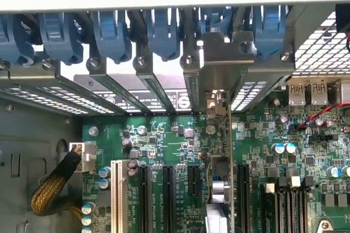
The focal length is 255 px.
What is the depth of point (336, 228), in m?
0.210
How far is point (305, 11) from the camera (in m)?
0.093
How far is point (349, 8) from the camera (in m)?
0.082
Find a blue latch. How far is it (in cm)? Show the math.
Pixel: (162, 32)
Opposite edges: (147, 36), (177, 33)
Size in pixels = sqrt((177 - 147)^2 + (36 - 33)^2) = 30 px
Physical size: about 1.1 cm
Distance = focal length * physical size / size in pixels = 255 * 1.1 / 30 = 9.3 cm
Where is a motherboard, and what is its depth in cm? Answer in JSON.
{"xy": [300, 170], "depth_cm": 21.4}
